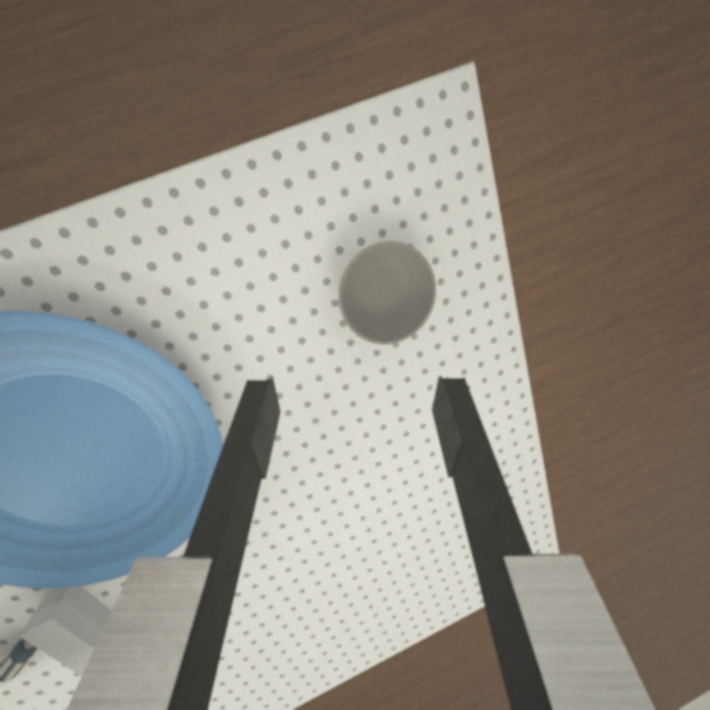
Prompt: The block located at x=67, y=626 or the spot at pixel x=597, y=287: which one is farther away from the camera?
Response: the spot at pixel x=597, y=287

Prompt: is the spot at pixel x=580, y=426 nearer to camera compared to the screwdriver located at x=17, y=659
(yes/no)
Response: no

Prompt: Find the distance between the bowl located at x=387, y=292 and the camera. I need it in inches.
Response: 12.3 inches

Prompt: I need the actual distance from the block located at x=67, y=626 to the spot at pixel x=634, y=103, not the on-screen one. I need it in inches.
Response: 70.3 inches

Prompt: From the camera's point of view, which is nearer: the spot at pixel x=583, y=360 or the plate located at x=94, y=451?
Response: the plate located at x=94, y=451

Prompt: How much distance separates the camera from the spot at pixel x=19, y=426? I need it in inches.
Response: 10.8 inches

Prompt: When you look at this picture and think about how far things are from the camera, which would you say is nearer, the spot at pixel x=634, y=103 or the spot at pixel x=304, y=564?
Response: the spot at pixel x=304, y=564

